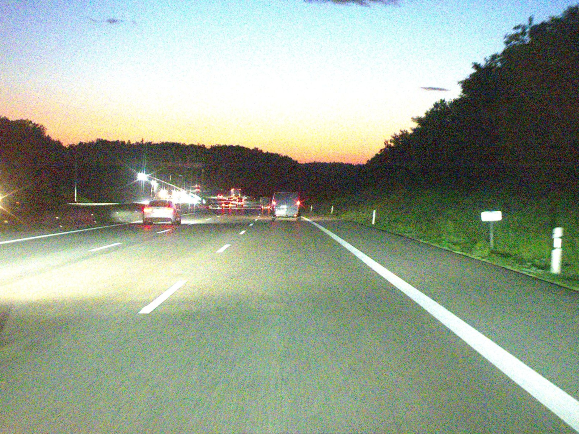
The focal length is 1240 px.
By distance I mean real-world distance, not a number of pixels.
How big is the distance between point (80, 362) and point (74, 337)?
1.96 metres

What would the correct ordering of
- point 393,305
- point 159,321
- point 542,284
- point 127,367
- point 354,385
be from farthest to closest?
point 542,284 > point 393,305 > point 159,321 > point 127,367 > point 354,385

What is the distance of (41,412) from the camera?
8.65 m

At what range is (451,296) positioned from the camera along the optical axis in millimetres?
19433

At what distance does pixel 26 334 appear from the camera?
1355 cm

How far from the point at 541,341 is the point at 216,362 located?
13.4 feet

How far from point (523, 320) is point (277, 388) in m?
6.62

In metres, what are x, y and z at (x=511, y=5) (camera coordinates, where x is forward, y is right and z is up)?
(24.50, 4.40, 4.17)

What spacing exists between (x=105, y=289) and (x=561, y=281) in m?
9.12

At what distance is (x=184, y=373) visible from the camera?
10.7 m

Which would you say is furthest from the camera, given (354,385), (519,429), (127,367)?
(127,367)

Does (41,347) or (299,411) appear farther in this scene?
(41,347)

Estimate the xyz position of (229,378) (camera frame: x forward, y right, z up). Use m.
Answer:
(10.56, -0.50, -1.36)

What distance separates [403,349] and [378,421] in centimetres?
417

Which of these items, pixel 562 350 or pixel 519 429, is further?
pixel 562 350

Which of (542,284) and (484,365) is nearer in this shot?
(484,365)

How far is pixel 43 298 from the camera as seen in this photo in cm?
1792

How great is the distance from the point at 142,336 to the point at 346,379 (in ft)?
12.0

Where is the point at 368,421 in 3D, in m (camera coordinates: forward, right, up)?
(8.46, 0.54, -1.38)

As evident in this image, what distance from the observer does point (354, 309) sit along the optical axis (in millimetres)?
17104

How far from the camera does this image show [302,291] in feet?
64.9

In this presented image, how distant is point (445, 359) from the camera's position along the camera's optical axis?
1200 cm

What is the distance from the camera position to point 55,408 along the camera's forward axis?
29.3 ft
